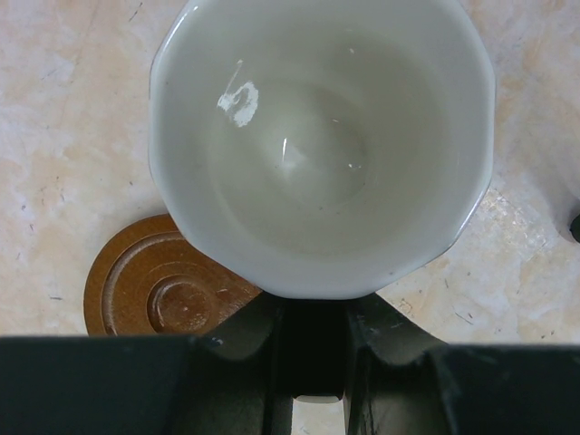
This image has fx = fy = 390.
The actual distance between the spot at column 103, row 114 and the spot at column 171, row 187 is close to 0.156 m.
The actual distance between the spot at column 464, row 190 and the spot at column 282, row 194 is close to 0.051 m.
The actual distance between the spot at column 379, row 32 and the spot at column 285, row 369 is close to 0.089 m.
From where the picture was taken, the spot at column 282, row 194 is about 0.116 m away.
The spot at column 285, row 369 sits 0.102 m from the camera.
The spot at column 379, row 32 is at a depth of 0.096 m.
